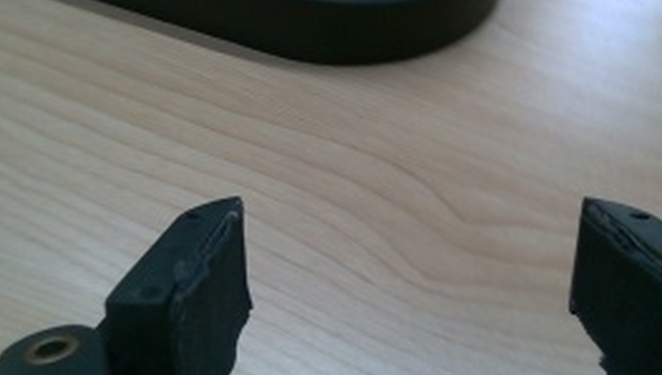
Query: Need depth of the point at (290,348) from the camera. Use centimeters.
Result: 15.3 cm
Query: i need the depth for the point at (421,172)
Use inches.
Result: 7.5 in
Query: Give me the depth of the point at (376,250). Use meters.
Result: 0.172 m
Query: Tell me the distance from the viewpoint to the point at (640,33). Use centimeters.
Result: 23.6 cm
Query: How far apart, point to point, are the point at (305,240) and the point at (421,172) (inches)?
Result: 1.9 in
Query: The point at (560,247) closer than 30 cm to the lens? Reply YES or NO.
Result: YES
